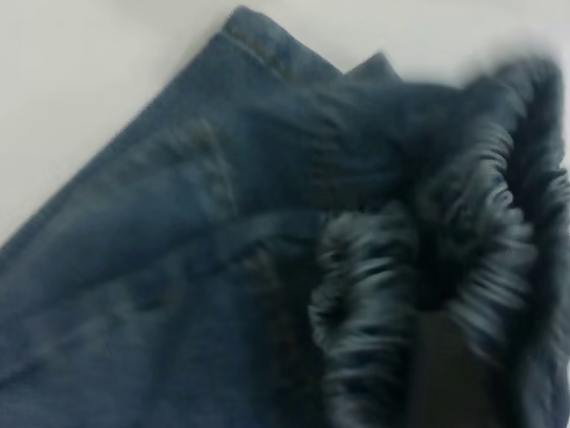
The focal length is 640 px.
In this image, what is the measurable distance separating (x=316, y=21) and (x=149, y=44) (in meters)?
0.07

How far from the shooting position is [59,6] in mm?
252

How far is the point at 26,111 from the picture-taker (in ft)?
0.78

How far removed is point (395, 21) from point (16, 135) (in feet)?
0.52

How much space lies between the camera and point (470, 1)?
28.4 centimetres

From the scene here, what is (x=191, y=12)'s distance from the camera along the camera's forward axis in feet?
0.85

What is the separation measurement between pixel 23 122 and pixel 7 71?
2.0cm

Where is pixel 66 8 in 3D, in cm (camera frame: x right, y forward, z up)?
(-8.3, 25.2, 7.9)

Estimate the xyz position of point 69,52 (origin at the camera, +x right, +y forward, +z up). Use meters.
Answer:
(-0.081, 0.248, 0.061)

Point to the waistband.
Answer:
(430, 268)

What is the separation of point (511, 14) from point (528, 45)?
0.68 inches

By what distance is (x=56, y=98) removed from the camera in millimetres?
242

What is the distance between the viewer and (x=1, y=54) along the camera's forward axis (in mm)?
243

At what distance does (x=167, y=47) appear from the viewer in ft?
0.84

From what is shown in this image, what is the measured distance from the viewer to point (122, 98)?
246 mm
